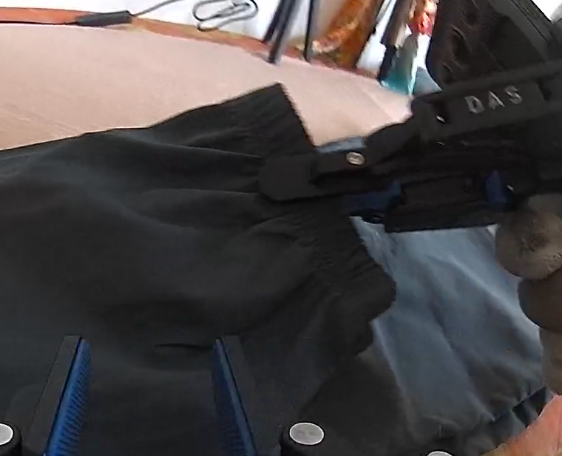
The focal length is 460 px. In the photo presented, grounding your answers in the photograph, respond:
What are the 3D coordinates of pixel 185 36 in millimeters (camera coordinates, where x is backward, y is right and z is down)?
(-590, -123, -270)

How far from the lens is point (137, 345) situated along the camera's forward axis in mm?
159

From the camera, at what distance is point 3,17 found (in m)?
0.467

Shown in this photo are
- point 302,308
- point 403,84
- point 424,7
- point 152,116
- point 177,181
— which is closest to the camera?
point 302,308

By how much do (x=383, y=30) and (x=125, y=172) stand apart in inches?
23.33

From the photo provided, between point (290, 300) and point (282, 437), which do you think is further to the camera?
point (290, 300)

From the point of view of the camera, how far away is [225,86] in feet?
1.613

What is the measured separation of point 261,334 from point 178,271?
40mm

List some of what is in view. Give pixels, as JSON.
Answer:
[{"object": "cable", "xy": [100, 20]}]

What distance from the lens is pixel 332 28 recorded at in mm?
670

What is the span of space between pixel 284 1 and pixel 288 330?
53.5cm

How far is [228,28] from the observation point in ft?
2.095

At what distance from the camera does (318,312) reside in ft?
0.569

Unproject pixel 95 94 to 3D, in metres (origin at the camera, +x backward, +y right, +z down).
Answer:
(-0.376, -0.163, -0.123)

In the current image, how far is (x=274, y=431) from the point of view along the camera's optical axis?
81mm

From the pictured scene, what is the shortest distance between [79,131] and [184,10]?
36.4 cm

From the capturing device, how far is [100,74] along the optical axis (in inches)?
16.26
